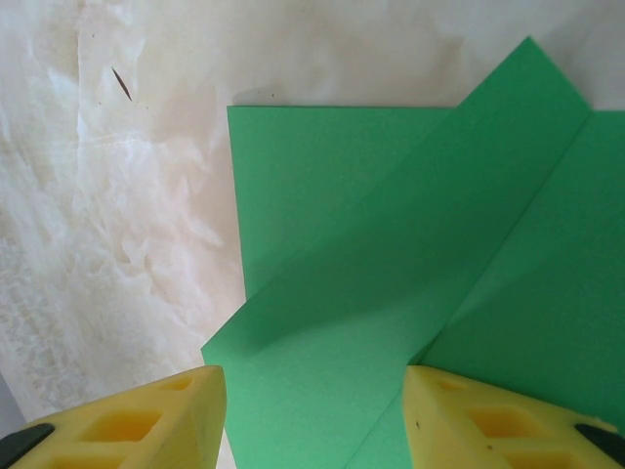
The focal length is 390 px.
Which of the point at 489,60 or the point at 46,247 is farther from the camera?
the point at 46,247

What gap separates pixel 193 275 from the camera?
0.140 m

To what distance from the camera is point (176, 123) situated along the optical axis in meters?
0.119

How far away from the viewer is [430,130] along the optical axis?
2.84 inches

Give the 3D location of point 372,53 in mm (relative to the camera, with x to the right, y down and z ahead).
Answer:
(12, -36, 75)

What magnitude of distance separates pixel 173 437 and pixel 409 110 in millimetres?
71

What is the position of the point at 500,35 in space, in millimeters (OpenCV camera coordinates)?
(30, -33, 61)

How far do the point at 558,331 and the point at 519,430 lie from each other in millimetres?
19

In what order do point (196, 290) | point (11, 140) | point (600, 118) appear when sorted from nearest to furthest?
point (600, 118), point (196, 290), point (11, 140)

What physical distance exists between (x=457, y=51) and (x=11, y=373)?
60.6 centimetres

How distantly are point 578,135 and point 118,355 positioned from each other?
9.14 inches

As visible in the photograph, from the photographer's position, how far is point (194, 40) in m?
0.103

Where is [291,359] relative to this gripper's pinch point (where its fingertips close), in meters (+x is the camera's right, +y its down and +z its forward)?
(-0.007, 0.001, 0.022)

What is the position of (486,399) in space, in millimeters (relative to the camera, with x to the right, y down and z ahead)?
(33, 30, 72)

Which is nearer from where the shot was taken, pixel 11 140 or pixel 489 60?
pixel 489 60

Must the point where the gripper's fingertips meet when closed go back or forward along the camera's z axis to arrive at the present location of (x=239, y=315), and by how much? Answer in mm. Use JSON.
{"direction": "forward", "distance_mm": 28}

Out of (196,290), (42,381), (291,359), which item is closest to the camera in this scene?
(291,359)

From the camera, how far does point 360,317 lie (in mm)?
96

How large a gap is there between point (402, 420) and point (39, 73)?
198mm

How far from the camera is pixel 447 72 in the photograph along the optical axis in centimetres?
6.8

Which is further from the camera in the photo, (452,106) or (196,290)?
(196,290)

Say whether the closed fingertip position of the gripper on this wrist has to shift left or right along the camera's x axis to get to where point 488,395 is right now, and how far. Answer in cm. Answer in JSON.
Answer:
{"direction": "right", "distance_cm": 3.3}

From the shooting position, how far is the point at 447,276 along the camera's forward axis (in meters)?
0.079

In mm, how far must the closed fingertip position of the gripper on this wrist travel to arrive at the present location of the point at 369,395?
18

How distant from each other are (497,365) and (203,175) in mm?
94

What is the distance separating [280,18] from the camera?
0.279 feet

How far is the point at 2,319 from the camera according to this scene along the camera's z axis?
39.6 cm
